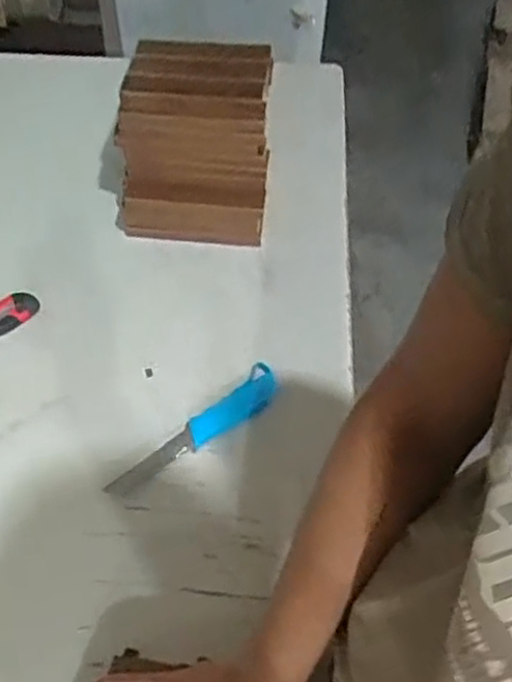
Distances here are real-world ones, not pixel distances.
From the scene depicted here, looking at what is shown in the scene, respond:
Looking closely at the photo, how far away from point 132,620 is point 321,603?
21.8cm

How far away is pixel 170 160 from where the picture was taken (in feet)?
2.88

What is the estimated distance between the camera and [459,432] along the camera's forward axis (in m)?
0.45

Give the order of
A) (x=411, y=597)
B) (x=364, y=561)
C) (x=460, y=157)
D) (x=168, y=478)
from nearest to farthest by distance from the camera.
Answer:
(x=411, y=597)
(x=364, y=561)
(x=168, y=478)
(x=460, y=157)

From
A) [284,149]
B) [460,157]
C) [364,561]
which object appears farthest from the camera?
[460,157]

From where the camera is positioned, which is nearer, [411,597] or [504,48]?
[411,597]

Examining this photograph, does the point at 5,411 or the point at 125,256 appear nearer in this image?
the point at 5,411

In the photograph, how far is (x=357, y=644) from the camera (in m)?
0.47

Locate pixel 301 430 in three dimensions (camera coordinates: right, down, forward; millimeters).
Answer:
(46, 93, 777)

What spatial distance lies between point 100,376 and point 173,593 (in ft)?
0.85

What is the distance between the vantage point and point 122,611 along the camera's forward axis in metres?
0.65

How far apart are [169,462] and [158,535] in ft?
0.25

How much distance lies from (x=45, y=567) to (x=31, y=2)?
169.1 cm

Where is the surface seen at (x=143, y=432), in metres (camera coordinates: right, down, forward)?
(-0.120, 0.097, 0.778)

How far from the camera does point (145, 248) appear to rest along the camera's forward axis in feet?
3.02

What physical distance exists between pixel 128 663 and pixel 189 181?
545 mm

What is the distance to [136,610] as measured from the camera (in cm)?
65.5

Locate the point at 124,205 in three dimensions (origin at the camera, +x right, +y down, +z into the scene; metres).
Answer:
(-0.160, -0.165, 0.903)

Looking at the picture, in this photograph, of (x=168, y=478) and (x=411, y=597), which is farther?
(x=168, y=478)

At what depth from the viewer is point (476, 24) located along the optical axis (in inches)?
93.02

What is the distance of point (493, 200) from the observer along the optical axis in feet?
1.09

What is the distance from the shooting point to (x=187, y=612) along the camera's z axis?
2.153 ft

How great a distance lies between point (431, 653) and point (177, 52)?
28.53 inches
